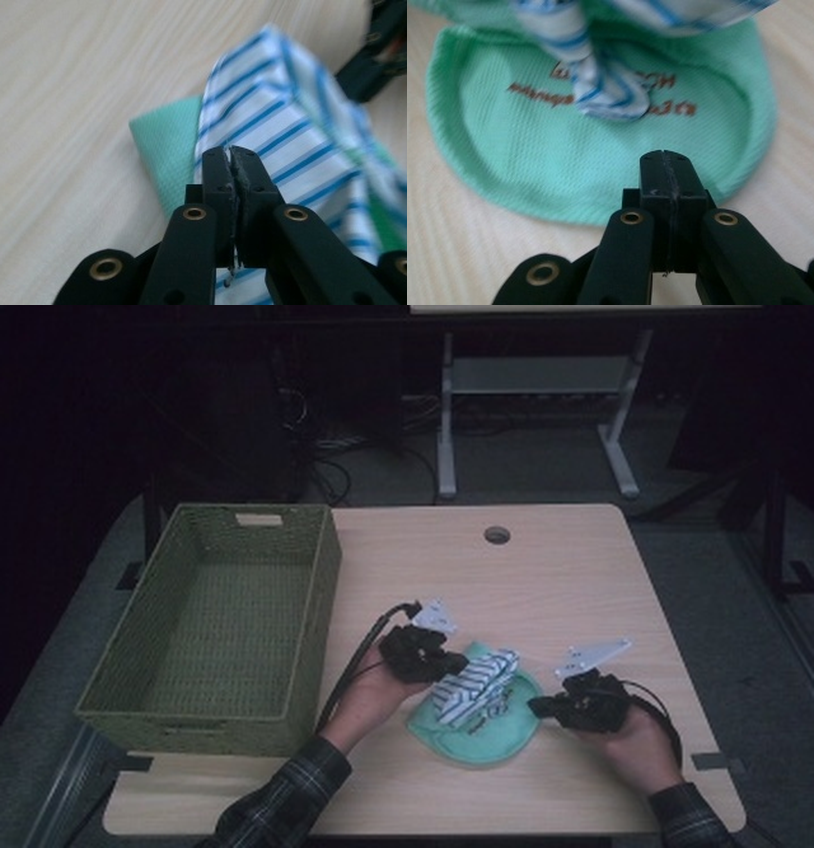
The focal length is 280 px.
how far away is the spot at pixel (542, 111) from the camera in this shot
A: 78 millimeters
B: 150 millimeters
B
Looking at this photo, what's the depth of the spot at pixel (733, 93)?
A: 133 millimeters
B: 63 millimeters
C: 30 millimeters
A
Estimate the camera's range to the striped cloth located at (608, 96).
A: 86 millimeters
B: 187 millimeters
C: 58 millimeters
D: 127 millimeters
D
